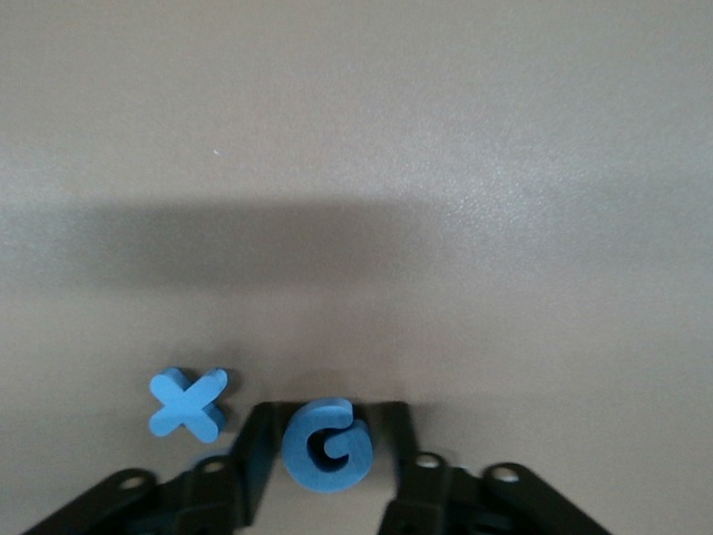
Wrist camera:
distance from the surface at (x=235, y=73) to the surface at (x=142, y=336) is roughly 3.8 inches
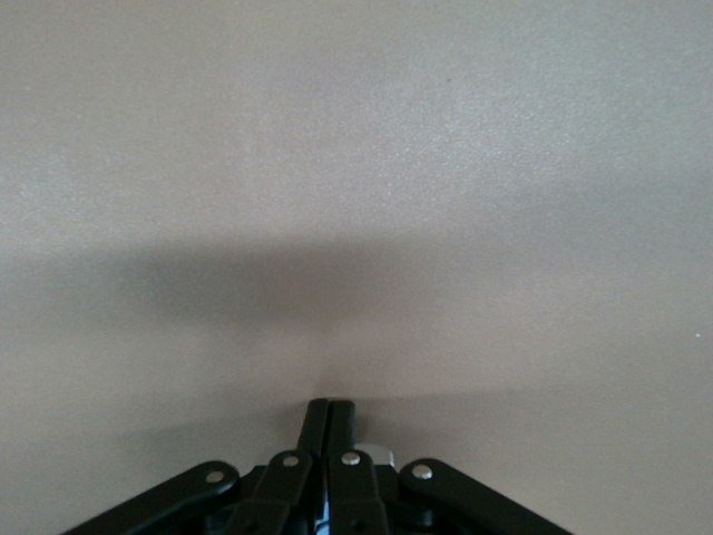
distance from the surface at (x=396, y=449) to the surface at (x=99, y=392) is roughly 4.3 inches
